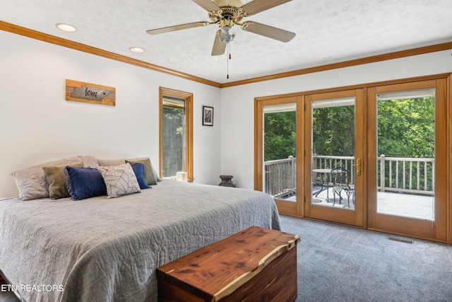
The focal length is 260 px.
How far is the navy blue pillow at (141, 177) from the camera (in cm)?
316.1
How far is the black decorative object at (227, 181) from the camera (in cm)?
505.9
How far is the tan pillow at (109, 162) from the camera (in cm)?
336.2
